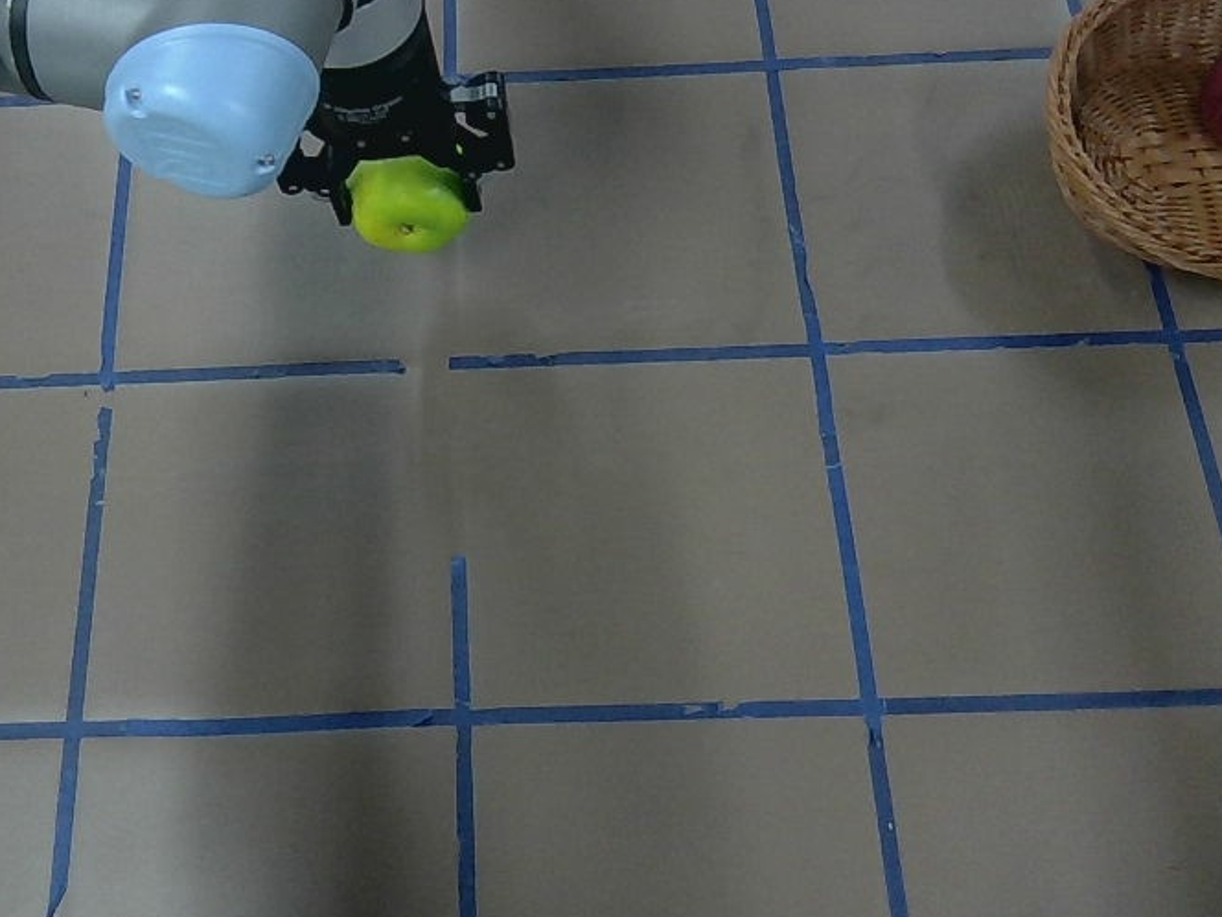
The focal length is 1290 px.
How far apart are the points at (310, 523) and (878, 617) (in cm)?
36.3
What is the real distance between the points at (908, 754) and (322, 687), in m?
0.35
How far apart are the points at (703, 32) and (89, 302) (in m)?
0.51
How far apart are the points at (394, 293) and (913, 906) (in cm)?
50.1
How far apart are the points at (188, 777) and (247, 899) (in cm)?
7.9
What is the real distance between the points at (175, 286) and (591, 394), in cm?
30.6
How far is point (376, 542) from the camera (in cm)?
83.4
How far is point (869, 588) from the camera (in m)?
0.80
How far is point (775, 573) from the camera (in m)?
0.81
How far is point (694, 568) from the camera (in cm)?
82.0
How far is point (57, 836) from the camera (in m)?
0.77
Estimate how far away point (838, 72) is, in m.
0.96
